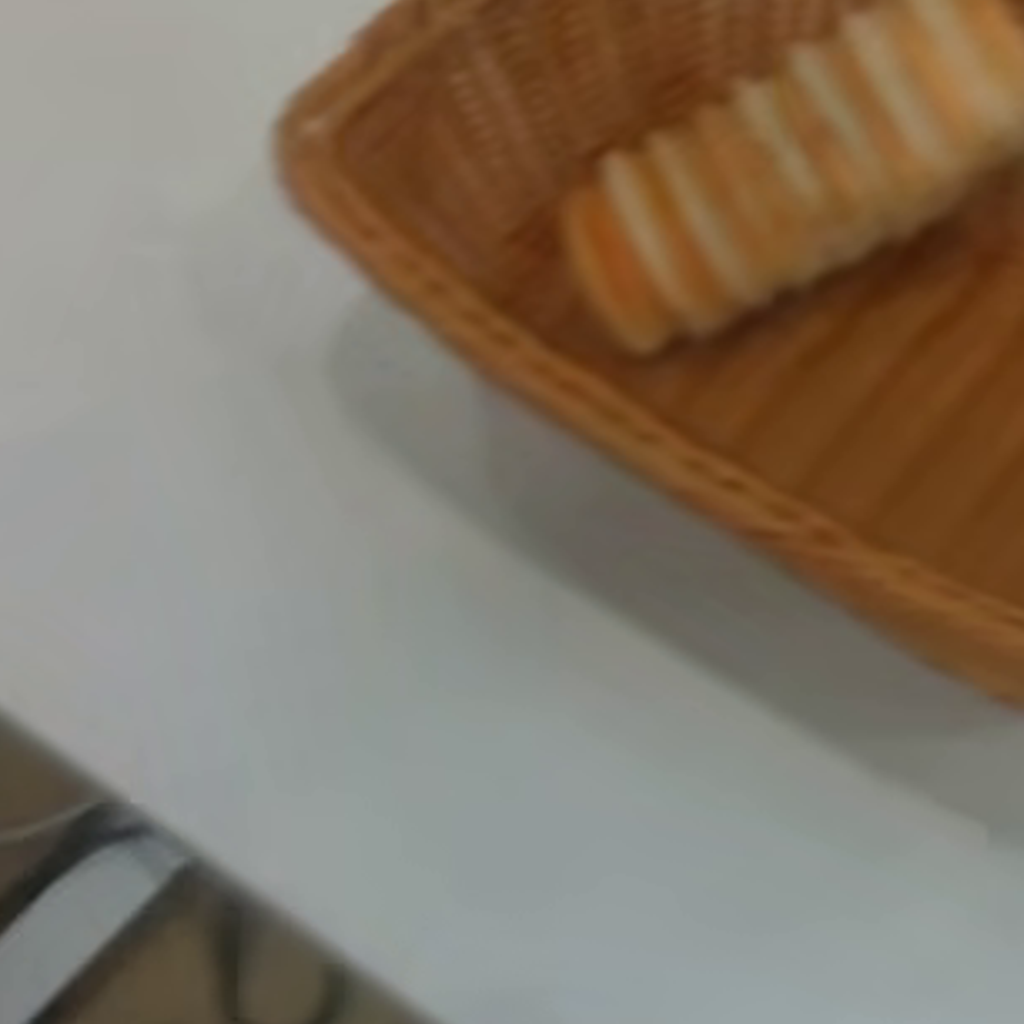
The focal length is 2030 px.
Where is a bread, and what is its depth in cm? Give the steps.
Pixel: (834, 155)
Endpoints: (757, 81), (862, 257)
Size in the image = sqrt((862 - 757)^2 + (257 - 81)^2) = 205 px
Real size: about 5.7 cm
Depth = focal length * real size / size in the image = 2030 * 5.7 / 205 = 56.4 cm
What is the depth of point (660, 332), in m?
0.592
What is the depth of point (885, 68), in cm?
56.6
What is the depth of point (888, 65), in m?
0.566
